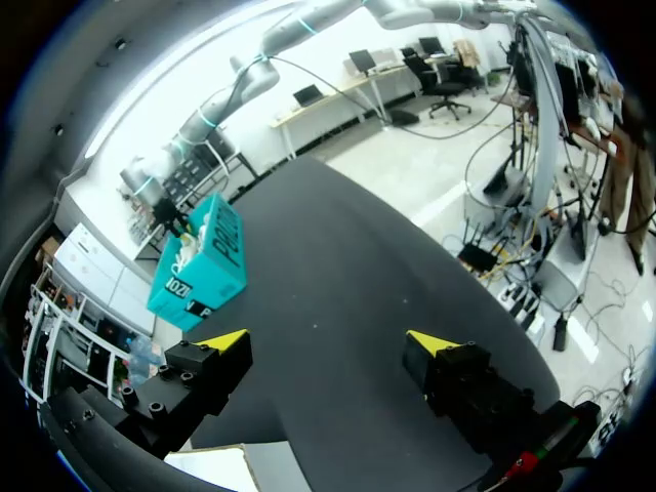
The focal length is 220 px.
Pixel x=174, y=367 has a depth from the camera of 0.06m.
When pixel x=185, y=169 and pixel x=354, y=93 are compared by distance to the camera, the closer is pixel x=185, y=169.
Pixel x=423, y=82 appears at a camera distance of 2.03m.
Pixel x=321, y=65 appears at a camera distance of 2.31m.
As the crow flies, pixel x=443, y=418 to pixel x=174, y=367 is 0.30m.
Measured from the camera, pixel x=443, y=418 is 0.19m away.
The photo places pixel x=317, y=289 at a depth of 0.42m.
